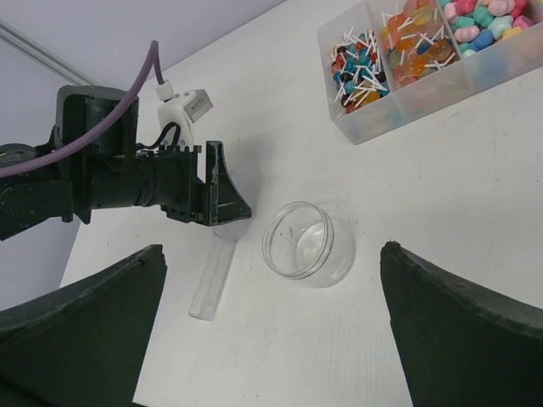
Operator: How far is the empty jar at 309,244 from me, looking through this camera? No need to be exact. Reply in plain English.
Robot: The estimated depth of the empty jar at 309,244 from the camera is 44 cm.
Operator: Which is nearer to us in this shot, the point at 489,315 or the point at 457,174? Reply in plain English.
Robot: In this photo, of the point at 489,315 and the point at 457,174, the one closer to the camera is the point at 489,315.
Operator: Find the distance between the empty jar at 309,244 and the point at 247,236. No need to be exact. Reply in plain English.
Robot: The distance of the empty jar at 309,244 from the point at 247,236 is about 11 cm.
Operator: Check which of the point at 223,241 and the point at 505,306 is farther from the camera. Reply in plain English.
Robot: For the point at 223,241 versus the point at 505,306, the deeper object is the point at 223,241.
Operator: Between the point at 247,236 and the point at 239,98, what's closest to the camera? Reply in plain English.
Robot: From the camera's viewpoint, the closer of the point at 247,236 and the point at 239,98 is the point at 247,236.
